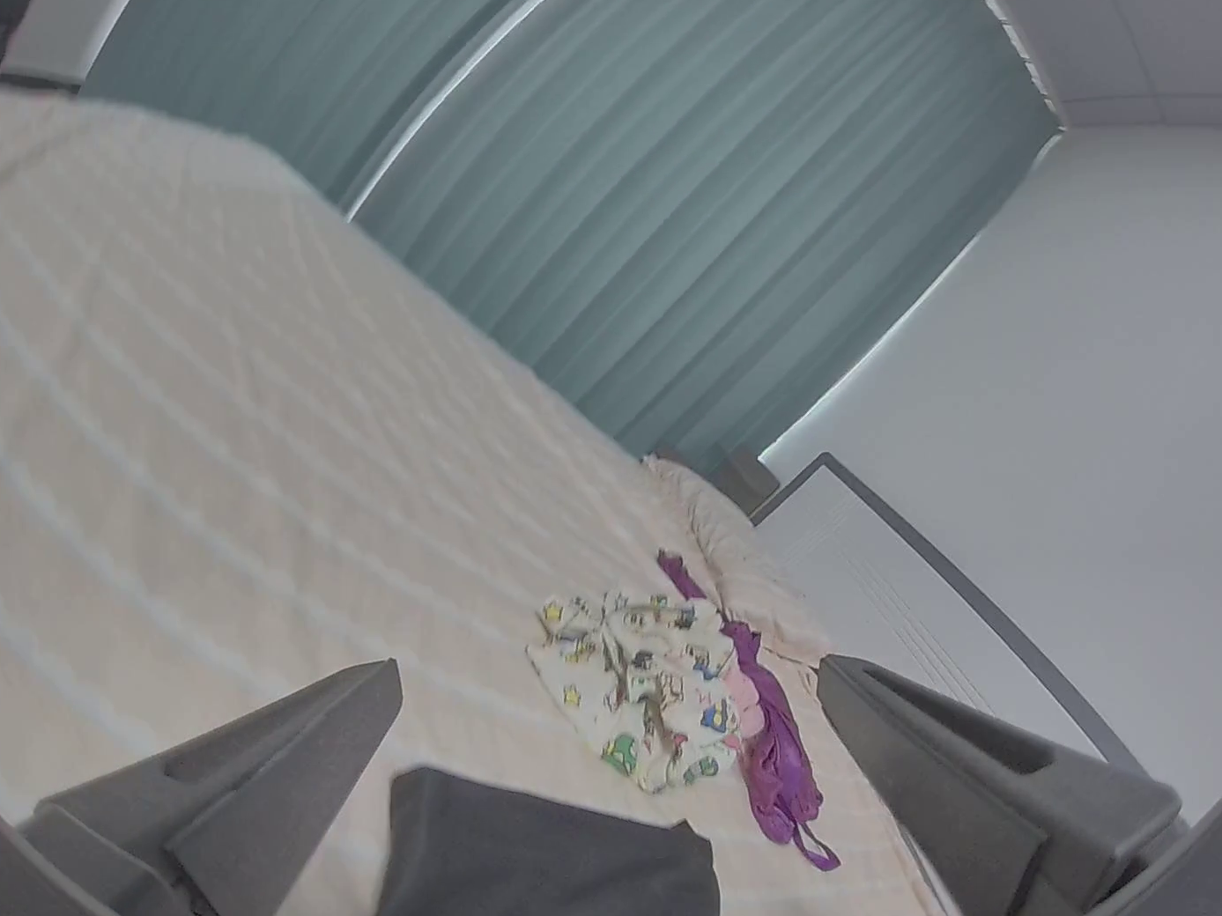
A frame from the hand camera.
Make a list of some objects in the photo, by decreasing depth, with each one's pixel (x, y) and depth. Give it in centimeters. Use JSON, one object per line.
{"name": "beige pillow", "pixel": [747, 583], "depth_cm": 95.2}
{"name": "purple garment", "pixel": [785, 797], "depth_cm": 49.4}
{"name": "white patterned cloth", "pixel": [640, 678], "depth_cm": 46.8}

